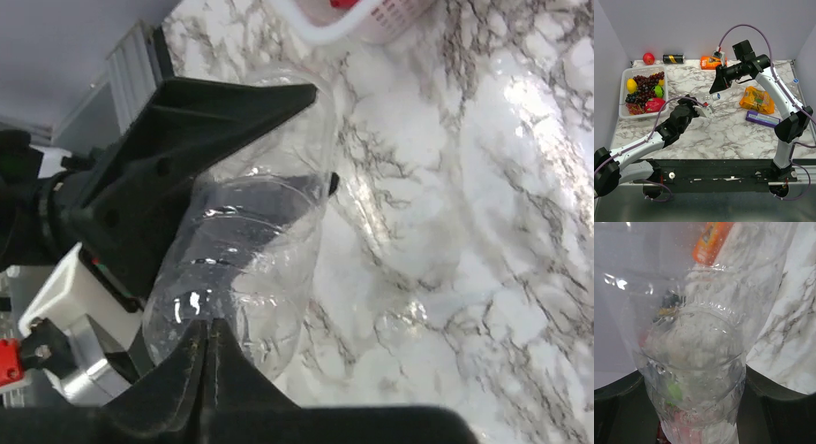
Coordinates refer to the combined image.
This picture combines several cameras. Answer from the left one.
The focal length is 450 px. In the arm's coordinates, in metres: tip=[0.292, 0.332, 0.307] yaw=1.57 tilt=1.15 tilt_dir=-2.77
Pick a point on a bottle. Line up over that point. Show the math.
Bottle: at (245, 266)
Where the gripper would land: (448, 327)
Offset right in the picture ≈ -0.008 m
Offset up in the picture ≈ 0.024 m
Picture right, in the arm's axes = (cos(yaw), sin(yaw)) = (cos(1.57), sin(1.57)) = (0.001, 1.000)
Picture up, in the arm's axes = (-sin(yaw), cos(yaw)) = (-1.000, 0.001)
Move = offset right × picture right + offset up × picture up = -0.008 × (0.001, 1.000) + 0.024 × (-1.000, 0.001) = (-0.024, -0.008) m
New position = tip + move = (0.292, 0.332) + (-0.024, -0.008) = (0.268, 0.324) m
Distance to move = √((-0.024)² + (-0.008)²) = 0.025 m
Lined up already (within 0.02 m)? 0.025 ≥ 0.02, so no
